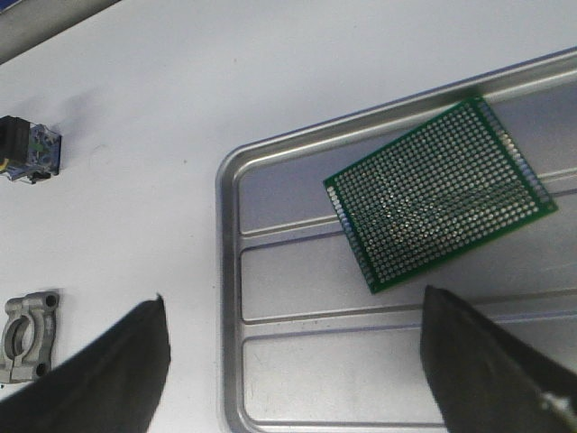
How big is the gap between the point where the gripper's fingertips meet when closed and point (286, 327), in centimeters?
9.6

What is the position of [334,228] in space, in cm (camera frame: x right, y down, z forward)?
(2.3, 1.1, 21.2)

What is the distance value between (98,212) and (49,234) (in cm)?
4.6

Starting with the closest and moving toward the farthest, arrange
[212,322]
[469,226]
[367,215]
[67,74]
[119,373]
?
[119,373]
[469,226]
[367,215]
[212,322]
[67,74]

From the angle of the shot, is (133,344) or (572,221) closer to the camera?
(133,344)

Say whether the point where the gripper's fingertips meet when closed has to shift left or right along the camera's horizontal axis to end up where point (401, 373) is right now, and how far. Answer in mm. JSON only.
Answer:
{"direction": "right", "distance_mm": 44}

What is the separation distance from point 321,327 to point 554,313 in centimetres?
9.2

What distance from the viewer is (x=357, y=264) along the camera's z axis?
0.202 m

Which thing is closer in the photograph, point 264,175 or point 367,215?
point 367,215

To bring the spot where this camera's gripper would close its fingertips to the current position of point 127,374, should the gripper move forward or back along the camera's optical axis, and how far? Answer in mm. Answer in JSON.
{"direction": "back", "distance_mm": 26}

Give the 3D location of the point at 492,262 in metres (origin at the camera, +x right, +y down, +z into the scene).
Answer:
(0.082, 0.023, 0.178)

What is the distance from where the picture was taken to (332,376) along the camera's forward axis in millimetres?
194

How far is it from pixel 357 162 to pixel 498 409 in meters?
0.147

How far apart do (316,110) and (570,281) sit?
13.8 cm

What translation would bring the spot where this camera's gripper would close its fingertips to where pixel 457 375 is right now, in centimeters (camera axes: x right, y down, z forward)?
(3.3, 0.4, -2.1)

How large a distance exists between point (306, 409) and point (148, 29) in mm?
271

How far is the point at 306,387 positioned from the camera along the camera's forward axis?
0.197 m

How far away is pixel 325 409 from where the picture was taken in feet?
0.627

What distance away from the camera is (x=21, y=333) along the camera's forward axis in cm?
28.9

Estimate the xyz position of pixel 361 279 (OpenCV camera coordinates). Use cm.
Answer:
(3.4, 3.3, 19.9)

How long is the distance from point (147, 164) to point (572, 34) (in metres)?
0.235

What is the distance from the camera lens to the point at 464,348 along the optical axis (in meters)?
0.091

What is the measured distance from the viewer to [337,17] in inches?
9.71

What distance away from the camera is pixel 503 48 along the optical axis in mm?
200

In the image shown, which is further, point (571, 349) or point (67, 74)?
point (67, 74)

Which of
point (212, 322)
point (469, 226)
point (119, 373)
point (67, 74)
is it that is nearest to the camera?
point (119, 373)

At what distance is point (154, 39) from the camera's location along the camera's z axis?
31.3cm
